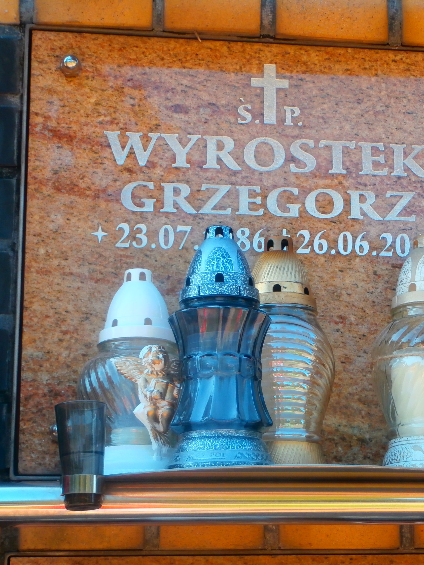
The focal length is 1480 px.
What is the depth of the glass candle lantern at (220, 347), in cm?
134.7
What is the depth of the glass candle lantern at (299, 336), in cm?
146.3
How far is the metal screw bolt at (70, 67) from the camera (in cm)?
156.9
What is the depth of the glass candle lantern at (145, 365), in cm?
138.6
